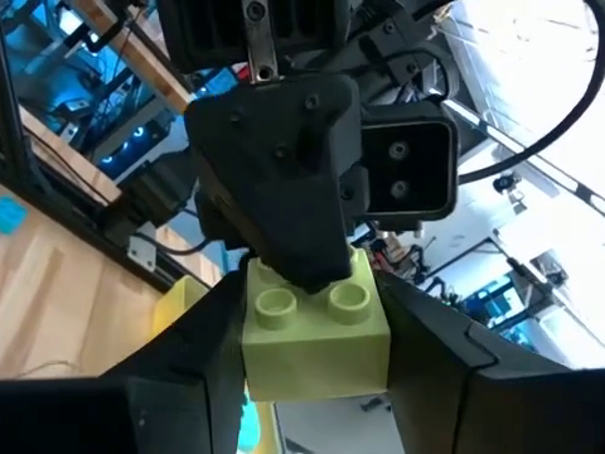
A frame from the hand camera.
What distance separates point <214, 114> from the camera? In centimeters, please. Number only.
13.1
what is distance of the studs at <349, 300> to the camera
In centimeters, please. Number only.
9.2
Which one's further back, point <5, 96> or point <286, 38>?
point <5, 96>
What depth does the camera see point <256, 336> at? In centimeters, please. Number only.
8.6
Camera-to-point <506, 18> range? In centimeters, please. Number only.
400.1
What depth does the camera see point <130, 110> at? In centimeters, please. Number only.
182.3
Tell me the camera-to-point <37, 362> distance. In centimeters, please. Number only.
38.8
